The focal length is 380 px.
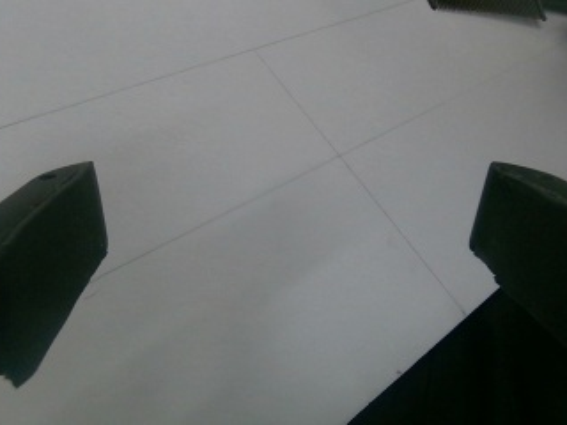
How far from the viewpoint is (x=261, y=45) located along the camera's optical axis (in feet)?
0.822

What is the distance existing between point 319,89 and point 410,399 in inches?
7.07

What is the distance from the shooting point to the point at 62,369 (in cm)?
13.9

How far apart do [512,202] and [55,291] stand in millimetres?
90

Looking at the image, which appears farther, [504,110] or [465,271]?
[504,110]

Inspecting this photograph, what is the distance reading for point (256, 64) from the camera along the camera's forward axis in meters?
0.241

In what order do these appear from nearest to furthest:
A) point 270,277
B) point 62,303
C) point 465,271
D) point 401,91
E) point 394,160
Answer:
point 62,303 < point 270,277 < point 465,271 < point 394,160 < point 401,91

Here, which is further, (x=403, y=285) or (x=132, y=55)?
(x=132, y=55)

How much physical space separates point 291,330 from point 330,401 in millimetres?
32

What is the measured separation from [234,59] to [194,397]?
7.56 inches

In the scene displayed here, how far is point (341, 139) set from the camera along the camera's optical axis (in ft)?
0.754

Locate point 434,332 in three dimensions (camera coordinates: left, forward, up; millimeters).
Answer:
(-73, 189, -58)

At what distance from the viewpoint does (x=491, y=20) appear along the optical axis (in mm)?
330

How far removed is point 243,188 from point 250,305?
0.199ft

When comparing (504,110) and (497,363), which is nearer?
(497,363)

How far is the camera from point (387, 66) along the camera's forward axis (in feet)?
0.890

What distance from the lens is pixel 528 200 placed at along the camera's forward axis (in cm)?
7.5

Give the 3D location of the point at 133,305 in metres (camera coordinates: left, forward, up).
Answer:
(0.063, 0.157, -0.039)

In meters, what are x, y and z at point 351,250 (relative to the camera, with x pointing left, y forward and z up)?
(-0.034, 0.197, -0.019)

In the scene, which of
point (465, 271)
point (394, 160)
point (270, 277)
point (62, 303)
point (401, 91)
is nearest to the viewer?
point (62, 303)

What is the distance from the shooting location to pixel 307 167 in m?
0.214

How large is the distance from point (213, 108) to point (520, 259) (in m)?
0.177

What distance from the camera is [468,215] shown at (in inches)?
8.98
